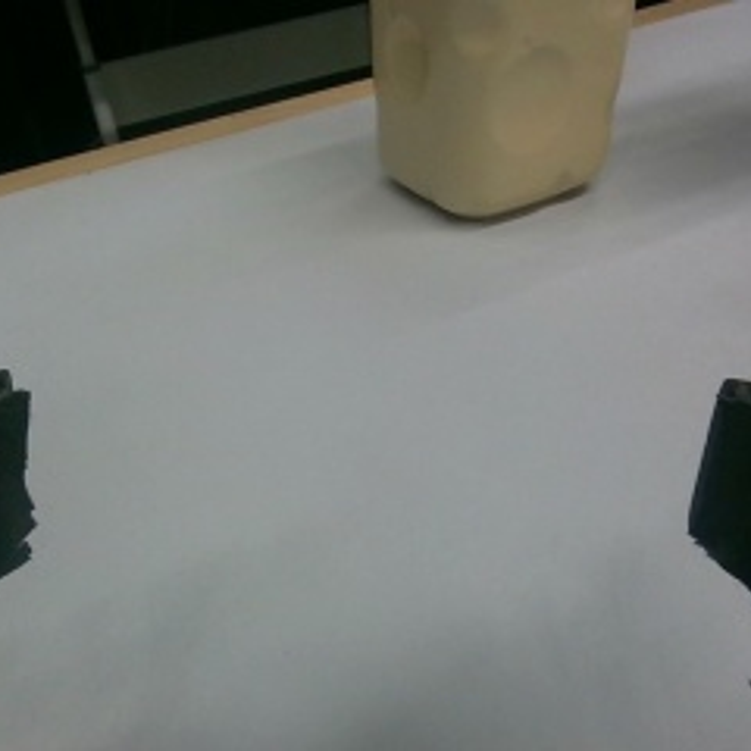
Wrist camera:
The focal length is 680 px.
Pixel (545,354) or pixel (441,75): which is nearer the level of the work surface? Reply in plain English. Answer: The one that's lower is pixel (545,354).
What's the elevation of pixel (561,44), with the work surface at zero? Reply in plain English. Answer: Pixel (561,44) is 2.7 inches above the work surface.
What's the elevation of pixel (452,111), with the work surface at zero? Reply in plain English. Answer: Measured up from the work surface, pixel (452,111) is at 1.9 inches.
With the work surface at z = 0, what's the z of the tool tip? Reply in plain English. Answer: The tool tip's height over the work surface is 2.5 inches.
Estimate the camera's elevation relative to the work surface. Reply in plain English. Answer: The camera is 5.5 inches above the work surface.
